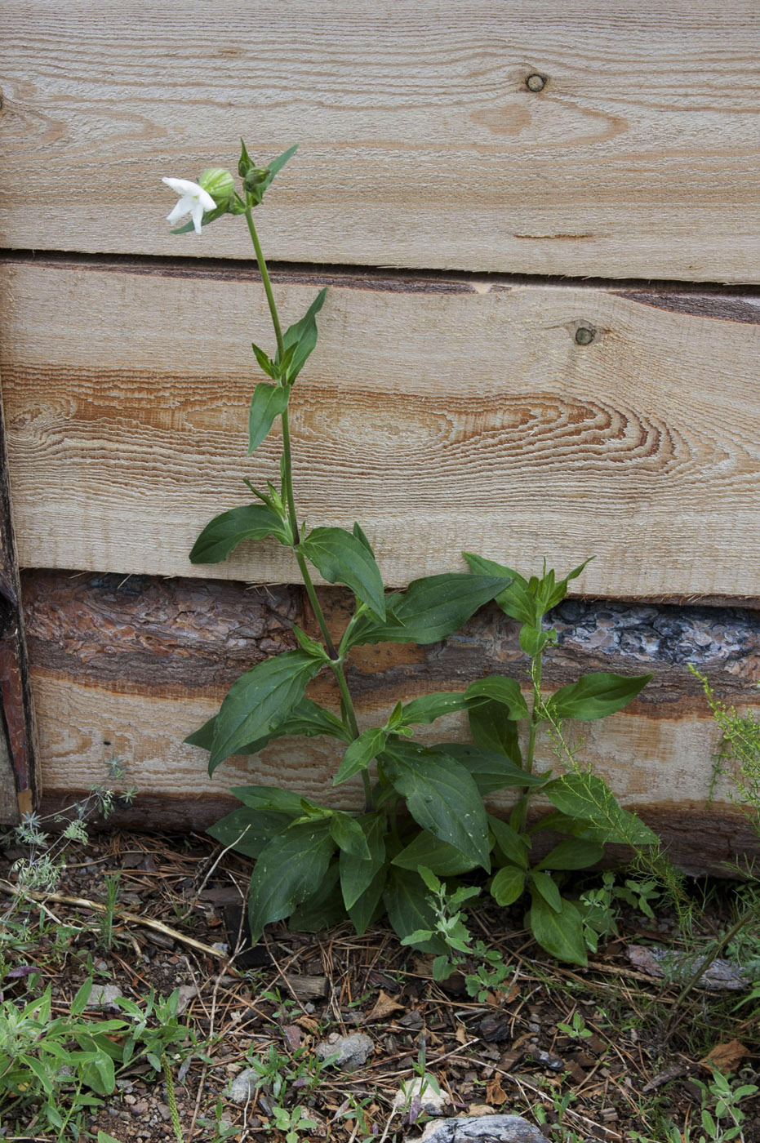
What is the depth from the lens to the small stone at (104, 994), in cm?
135.9
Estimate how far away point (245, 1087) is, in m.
1.318
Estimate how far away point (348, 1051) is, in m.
1.344
